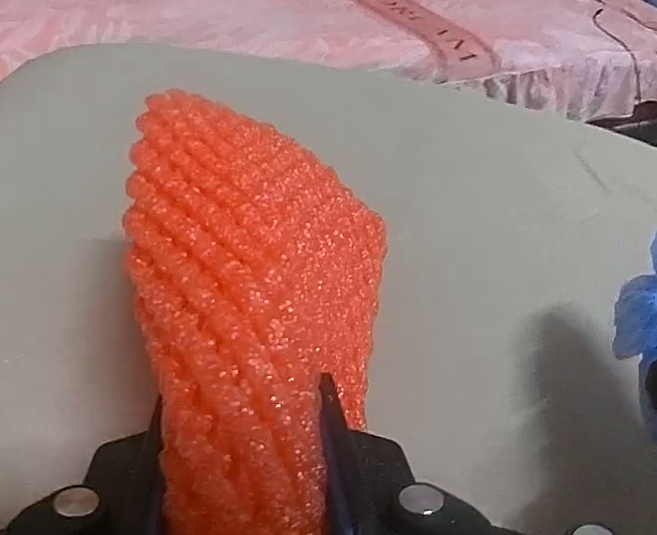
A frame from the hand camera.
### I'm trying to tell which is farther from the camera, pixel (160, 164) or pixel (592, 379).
Pixel (592, 379)

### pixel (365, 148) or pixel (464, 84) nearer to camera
Pixel (365, 148)

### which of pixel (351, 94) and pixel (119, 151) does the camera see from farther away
Pixel (351, 94)

